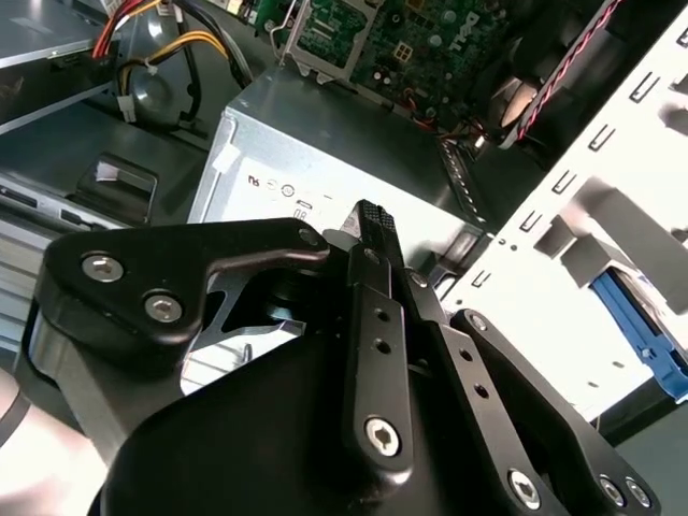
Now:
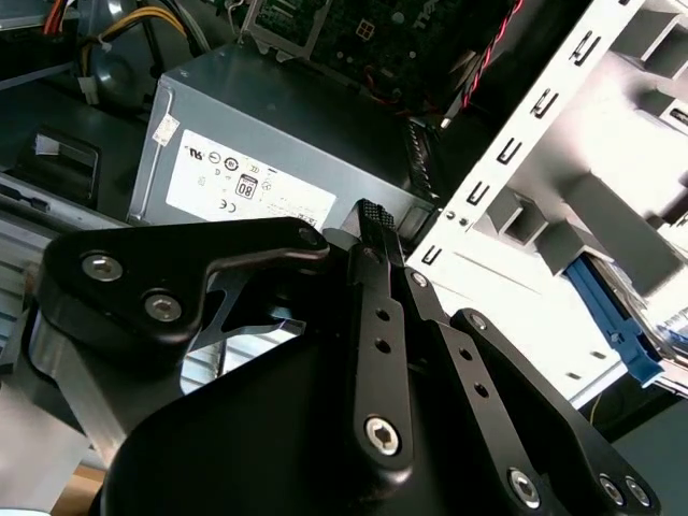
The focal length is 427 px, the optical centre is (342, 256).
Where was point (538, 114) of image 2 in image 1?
[594, 148]
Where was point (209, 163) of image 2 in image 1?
[266, 190]
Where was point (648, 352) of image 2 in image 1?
[681, 368]
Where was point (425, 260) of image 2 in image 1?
[474, 284]
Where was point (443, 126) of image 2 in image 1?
[478, 145]
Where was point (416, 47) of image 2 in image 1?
[451, 68]
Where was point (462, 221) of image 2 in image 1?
[513, 247]
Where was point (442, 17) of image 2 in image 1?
[478, 40]
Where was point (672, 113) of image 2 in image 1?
out of view
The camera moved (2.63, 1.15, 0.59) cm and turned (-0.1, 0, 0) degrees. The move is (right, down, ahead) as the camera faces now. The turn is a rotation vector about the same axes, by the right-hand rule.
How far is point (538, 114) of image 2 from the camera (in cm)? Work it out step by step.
Match in image 1: (594, 148)
Lens distortion: small
Corrected for the turn = (594, 148) rotated by (0.1, 0, 0) degrees = (594, 147)
Shift in x = 594 - 538 = 56 px
Pixels from centre = 594 - 342 = 252 px
Depth = (focal length * move right - pixels from centre * move ahead) / shift = (427 * 2.63 - 252 * 0.59) / 56 = (1123.01 - 148.68) / 56 = 974.33 / 56 = 17.4 cm
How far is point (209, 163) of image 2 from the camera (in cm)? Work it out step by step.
Match in image 1: (266, 190)
Lens distortion: small
Corrected for the turn = (266, 190) rotated by (0.1, 0, 0) degrees = (266, 189)
Shift in x = 266 - 209 = 57 px
Pixels from centre = 266 - 342 = -76 px
Depth = (focal length * move right - pixels from centre * move ahead) / shift = (427 * 2.63 - (-76) * 0.59) / 57 = (1123.01 - (-44.84)) / 57 = 1167.85 / 57 = 20.5 cm
